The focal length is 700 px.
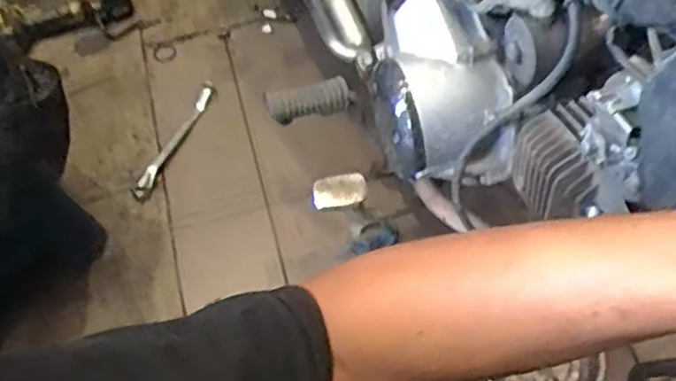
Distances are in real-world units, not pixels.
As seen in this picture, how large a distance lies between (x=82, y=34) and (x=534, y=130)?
101.9cm

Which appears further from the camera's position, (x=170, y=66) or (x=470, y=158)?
(x=170, y=66)

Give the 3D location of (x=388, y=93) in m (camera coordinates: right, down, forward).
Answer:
(0.051, -0.098, 0.703)

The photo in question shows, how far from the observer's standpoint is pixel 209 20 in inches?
52.37

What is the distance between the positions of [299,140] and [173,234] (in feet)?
0.79

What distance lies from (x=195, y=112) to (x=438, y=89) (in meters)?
0.60

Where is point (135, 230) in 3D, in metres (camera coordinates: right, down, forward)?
(-0.306, 0.061, 1.058)

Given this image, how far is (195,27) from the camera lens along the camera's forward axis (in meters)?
1.32

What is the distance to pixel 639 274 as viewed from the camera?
264 millimetres

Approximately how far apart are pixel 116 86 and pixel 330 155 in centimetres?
39.8

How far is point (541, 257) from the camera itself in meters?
0.29

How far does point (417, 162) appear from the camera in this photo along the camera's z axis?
670mm

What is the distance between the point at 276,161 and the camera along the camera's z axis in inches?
43.15

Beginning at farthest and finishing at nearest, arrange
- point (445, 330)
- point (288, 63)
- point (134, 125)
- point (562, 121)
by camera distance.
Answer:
point (288, 63) → point (134, 125) → point (562, 121) → point (445, 330)

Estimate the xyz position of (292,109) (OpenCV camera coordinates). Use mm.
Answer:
(-49, -87, 746)

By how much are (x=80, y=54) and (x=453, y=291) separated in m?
1.20

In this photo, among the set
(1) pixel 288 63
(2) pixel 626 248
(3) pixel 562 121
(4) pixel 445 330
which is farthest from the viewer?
(1) pixel 288 63

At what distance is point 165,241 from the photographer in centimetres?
105.0

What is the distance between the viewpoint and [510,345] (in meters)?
0.31

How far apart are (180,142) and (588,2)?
75.7 centimetres

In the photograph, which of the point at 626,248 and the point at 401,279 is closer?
the point at 626,248

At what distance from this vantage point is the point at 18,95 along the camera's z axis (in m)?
0.76

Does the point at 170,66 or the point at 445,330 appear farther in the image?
the point at 170,66
